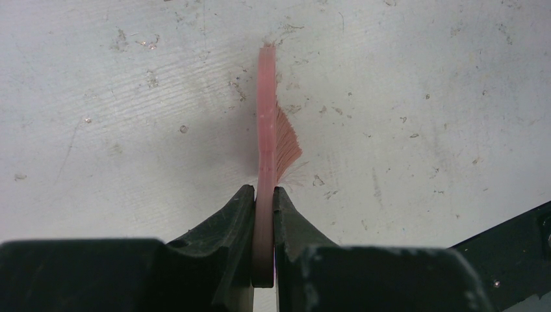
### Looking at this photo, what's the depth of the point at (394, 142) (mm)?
I'd say 308 mm.

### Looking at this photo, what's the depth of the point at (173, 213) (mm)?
I'd say 265 mm.

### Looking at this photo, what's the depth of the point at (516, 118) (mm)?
I'd say 342 mm.

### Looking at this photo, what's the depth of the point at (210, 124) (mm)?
I'd say 259 mm.

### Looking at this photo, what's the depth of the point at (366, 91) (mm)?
I'd say 290 mm.

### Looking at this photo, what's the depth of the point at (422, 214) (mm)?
I'd say 334 mm.

